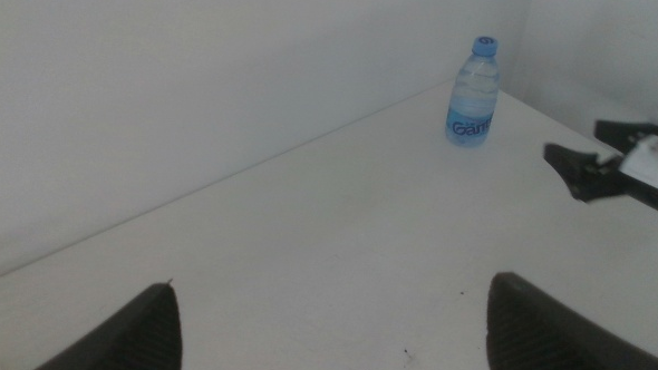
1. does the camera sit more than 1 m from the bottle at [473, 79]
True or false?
false
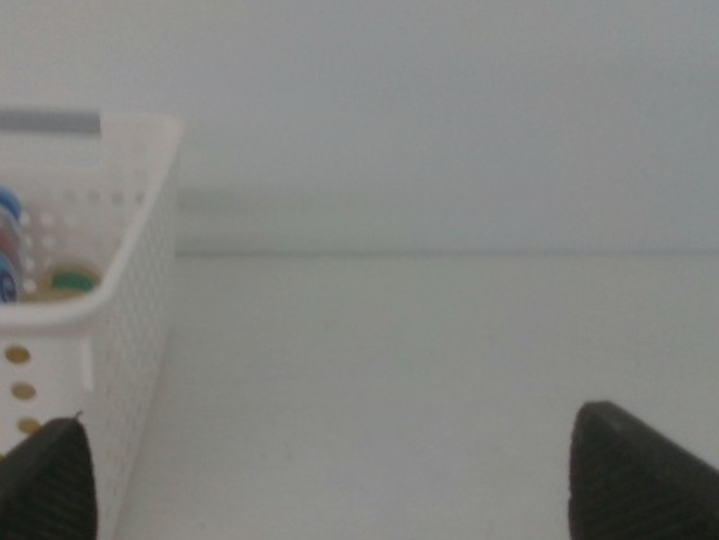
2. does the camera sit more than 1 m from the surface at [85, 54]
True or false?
false
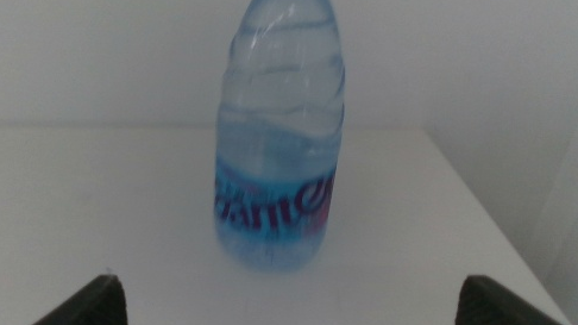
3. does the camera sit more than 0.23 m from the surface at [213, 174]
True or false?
true
